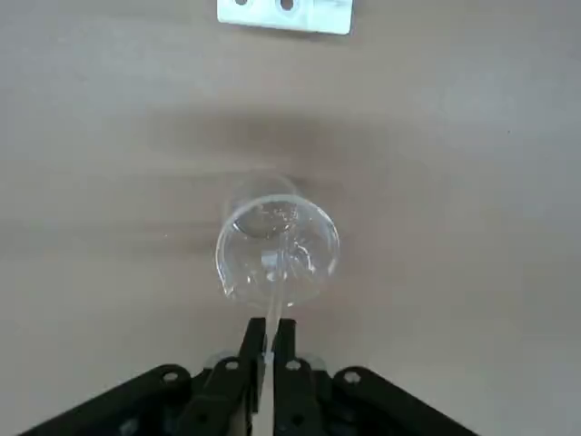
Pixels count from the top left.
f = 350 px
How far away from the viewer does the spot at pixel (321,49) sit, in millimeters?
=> about 276 millimeters
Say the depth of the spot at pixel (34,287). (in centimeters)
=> about 29.8 centimeters
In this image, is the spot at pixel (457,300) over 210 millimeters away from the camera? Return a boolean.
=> true
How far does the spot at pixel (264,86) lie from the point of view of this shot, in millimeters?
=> about 278 millimeters
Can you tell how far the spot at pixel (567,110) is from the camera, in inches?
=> about 13.0 inches
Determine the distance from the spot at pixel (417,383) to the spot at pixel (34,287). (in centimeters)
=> about 40.9 centimeters
